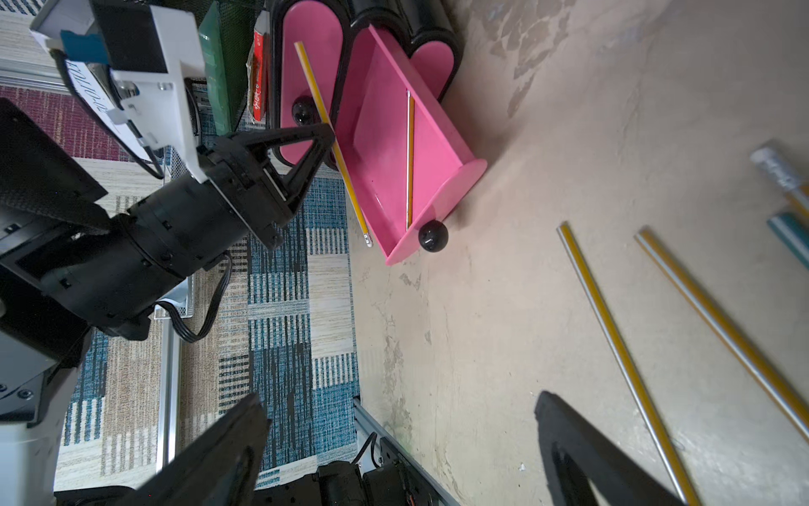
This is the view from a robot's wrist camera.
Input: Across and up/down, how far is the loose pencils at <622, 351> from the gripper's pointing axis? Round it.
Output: It's 14 cm to the right and 4 cm down in the gripper's frame.
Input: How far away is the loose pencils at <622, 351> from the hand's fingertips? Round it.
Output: The loose pencils at <622, 351> are 16 cm away.
